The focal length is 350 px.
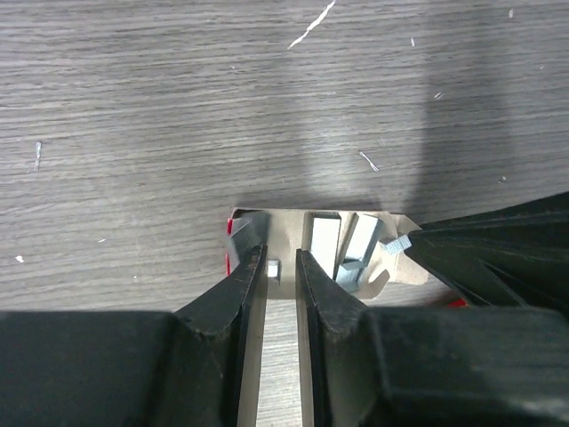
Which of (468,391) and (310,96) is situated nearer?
(468,391)

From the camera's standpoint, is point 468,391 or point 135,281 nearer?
point 468,391

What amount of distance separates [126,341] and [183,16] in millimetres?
133

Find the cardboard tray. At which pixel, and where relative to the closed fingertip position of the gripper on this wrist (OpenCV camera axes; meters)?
(286, 233), offset (0.003, -0.008, 0.011)

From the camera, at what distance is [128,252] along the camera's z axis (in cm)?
15.6

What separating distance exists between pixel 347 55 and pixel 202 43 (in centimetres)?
5.8

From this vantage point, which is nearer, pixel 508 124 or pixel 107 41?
pixel 107 41

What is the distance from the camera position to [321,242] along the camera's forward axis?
15.9 cm

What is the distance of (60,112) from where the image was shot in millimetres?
136

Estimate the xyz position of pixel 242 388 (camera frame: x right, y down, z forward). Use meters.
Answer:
(-0.010, 0.039, 0.078)

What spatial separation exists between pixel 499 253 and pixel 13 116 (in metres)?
0.19

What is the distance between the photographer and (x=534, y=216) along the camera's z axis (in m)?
0.12

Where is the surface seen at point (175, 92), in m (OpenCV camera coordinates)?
(-0.044, -0.049, 0.138)

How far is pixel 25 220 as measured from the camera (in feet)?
0.48

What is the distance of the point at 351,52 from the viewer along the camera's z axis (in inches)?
5.54

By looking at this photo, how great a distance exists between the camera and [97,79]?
13.4 centimetres

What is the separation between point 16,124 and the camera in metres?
0.14

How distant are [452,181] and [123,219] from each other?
0.15 meters
